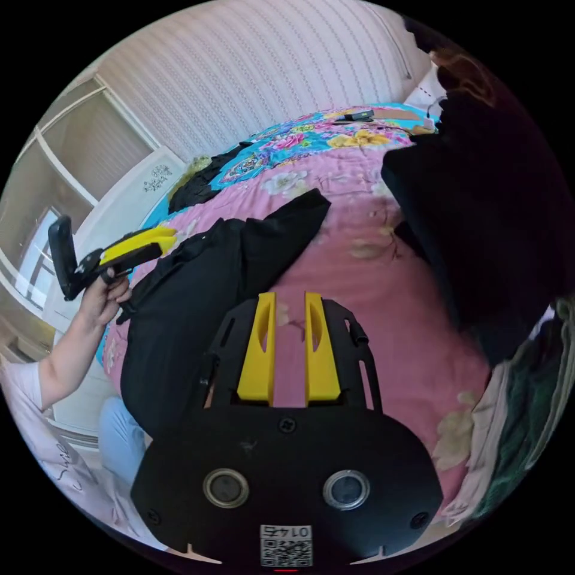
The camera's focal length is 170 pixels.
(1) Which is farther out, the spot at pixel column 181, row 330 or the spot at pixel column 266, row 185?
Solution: spot at pixel column 266, row 185
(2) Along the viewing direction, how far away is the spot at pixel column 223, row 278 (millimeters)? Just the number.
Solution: 298
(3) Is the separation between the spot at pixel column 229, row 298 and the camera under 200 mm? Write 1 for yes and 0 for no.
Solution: 0
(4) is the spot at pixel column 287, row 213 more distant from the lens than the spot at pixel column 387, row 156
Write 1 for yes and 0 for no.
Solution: 1
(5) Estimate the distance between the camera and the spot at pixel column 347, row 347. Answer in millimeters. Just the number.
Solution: 76
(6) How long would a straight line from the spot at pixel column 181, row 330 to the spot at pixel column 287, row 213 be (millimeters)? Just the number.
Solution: 304
